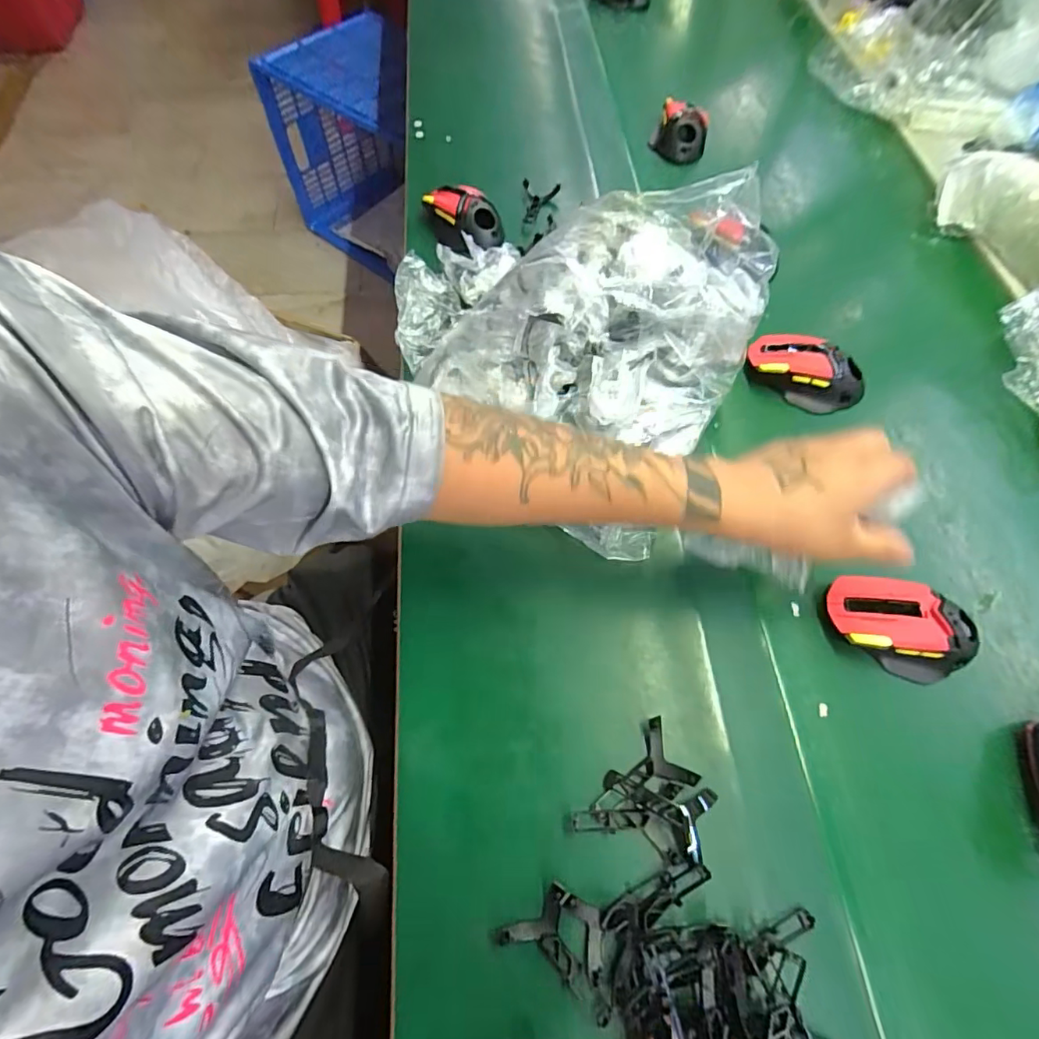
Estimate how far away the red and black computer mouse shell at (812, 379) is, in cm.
52.1
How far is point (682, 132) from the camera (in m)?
0.668
